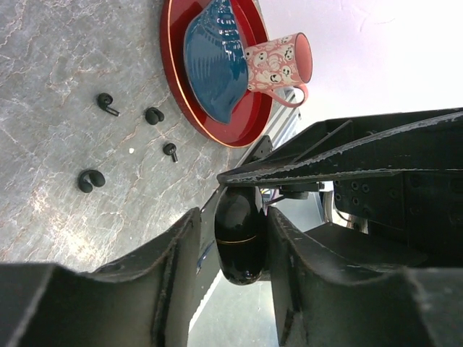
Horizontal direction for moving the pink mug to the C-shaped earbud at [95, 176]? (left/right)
Left.
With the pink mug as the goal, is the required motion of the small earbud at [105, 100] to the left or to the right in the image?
Right.
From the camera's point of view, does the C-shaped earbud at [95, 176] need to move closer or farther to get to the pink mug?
Farther.
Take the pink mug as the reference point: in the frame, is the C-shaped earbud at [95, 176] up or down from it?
Down.
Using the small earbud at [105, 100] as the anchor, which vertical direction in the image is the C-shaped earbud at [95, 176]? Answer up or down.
Down.
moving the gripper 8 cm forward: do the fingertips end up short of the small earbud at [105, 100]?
Yes.
